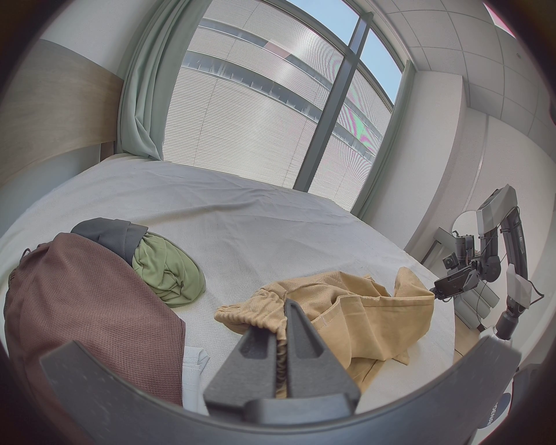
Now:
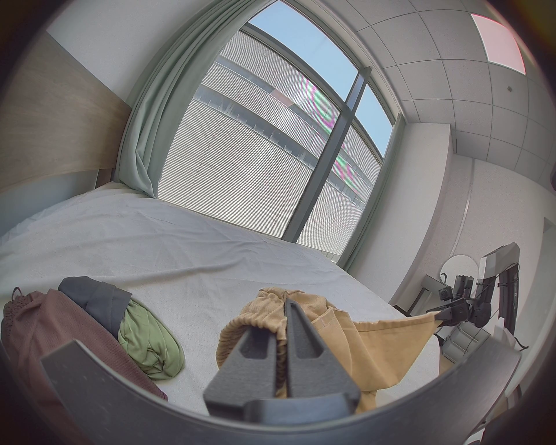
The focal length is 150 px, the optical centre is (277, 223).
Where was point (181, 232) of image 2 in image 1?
[192, 184]
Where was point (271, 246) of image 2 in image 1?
[283, 193]
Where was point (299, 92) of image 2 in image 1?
[298, 42]
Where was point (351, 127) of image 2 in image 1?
[356, 74]
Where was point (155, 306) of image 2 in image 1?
[173, 238]
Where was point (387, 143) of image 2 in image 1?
[397, 91]
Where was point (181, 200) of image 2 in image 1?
[188, 161]
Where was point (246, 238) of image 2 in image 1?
[257, 189]
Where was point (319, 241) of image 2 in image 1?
[331, 193]
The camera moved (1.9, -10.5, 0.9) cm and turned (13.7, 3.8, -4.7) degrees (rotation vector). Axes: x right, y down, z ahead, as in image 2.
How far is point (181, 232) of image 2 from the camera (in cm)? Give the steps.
In image 1: (192, 184)
Lens distortion: too large to triangulate
Estimated depth ≈ 61.1 cm
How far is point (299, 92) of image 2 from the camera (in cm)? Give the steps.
In image 1: (298, 42)
Lens distortion: too large to triangulate
Estimated depth ≈ 113.3 cm
